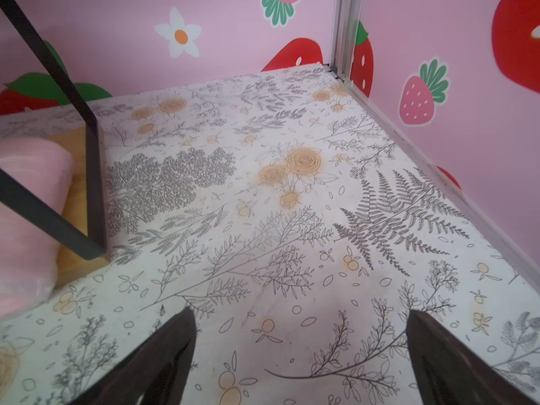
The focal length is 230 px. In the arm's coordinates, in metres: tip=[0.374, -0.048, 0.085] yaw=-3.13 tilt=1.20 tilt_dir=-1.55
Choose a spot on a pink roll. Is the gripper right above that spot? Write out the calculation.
Pink roll: at (38, 155)
Spot straight below the gripper: (301, 361)
Offset right in the picture ≈ -0.224 m
Offset up in the picture ≈ 0.127 m
Picture right, in the arm's axes = (cos(yaw), sin(yaw)) = (cos(-3.13), sin(-3.13)) = (-1.000, -0.012)
Picture up, in the arm's axes = (-sin(yaw), cos(yaw)) = (0.012, -1.000)
Move = offset right · picture right + offset up · picture up = -0.224 · (-1.000, -0.012) + 0.127 · (0.012, -1.000) = (0.226, -0.124) m
New position = tip + move = (0.374, -0.048) + (0.226, -0.124) = (0.600, -0.172) m
Distance to move = √(0.226² + (-0.124)²) = 0.258 m
Lined up (within 0.02 m)? 0.258 ≥ 0.02, so no
